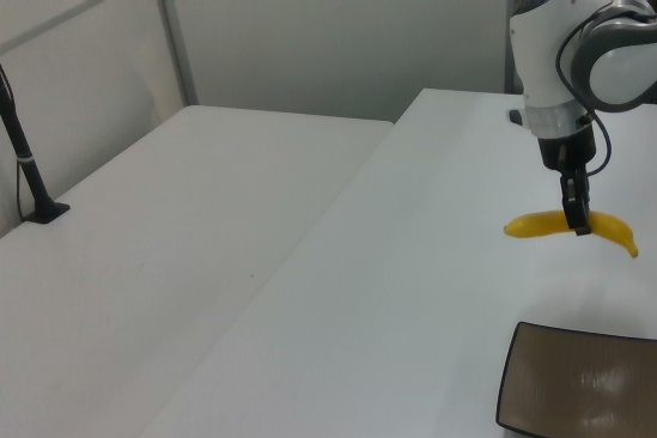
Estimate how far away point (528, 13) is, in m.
0.90
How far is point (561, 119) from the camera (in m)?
0.96
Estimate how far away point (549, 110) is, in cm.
95.8
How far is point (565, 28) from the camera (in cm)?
90.2
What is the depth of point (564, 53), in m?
0.91
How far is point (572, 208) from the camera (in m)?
1.02
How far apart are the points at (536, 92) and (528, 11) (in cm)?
10.5
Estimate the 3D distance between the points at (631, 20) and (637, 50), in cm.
5.5
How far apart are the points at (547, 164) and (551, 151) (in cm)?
2.7
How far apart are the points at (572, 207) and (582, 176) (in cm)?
5.2
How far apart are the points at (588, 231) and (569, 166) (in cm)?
12.4
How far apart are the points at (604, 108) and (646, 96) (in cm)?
4.8
